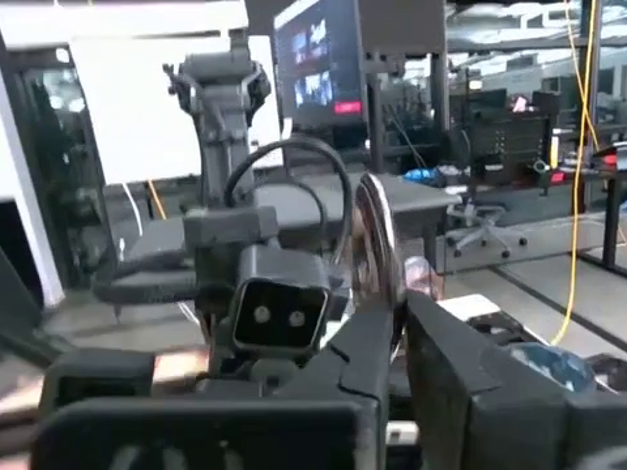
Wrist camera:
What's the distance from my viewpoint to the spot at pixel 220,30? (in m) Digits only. 2.84
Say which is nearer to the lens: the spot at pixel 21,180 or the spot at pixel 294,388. spot at pixel 294,388
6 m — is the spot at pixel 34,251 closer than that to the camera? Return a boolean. true
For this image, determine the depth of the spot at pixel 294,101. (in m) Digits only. 1.20
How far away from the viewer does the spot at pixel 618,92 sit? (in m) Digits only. 3.94
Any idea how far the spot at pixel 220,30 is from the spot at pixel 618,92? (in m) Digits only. 3.86
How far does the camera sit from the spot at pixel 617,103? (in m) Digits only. 3.96
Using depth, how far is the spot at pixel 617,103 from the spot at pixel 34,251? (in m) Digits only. 5.19
